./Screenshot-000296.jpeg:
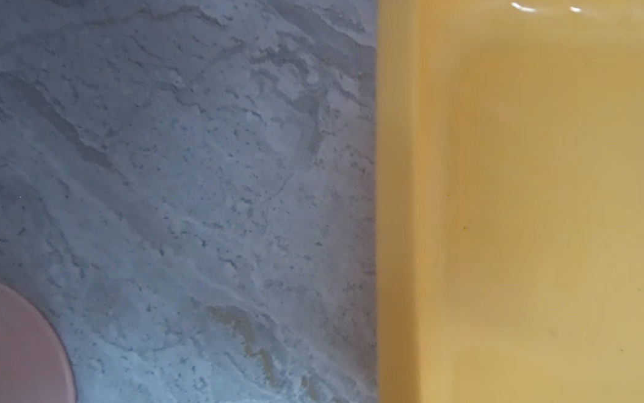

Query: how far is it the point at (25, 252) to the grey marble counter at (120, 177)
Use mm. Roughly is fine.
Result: 37
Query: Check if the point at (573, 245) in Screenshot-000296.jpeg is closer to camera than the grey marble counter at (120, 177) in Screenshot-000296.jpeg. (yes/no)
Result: yes
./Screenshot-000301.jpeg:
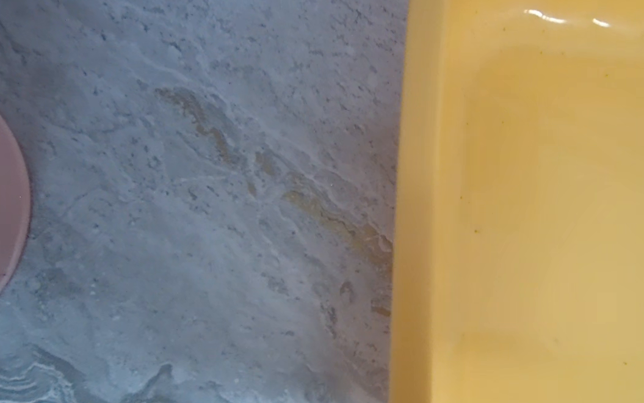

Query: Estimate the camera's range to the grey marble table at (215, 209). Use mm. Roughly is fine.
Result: 154
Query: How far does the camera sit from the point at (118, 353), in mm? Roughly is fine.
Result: 147
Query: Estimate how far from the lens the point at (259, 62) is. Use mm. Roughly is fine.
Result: 164
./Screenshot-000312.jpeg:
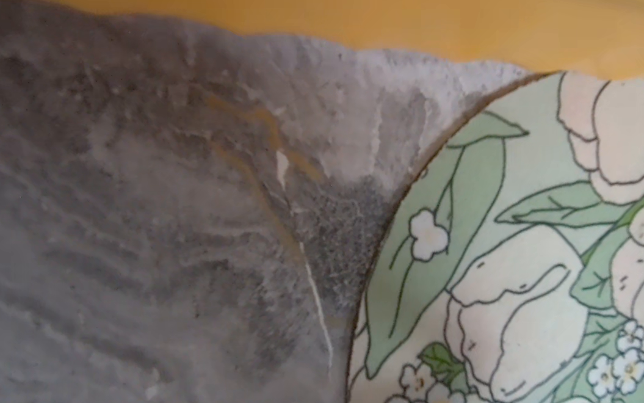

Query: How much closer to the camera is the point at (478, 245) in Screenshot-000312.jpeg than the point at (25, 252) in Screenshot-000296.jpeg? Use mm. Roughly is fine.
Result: 54
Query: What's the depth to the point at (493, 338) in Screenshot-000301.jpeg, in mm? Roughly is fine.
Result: 124
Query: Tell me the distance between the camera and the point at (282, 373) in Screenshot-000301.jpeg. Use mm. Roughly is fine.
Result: 140
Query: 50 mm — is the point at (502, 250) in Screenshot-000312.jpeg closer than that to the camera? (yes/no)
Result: no
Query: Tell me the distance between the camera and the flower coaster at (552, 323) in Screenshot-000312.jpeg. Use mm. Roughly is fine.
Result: 110
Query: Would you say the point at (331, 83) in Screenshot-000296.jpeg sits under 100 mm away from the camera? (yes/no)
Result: no
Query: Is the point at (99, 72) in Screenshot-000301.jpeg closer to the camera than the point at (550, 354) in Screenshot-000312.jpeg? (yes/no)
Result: no
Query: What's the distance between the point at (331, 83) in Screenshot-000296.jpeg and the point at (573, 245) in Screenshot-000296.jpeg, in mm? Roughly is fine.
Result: 105
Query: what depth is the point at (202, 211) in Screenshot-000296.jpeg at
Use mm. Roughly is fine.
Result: 159
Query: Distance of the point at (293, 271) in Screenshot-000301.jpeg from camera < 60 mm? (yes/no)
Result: no
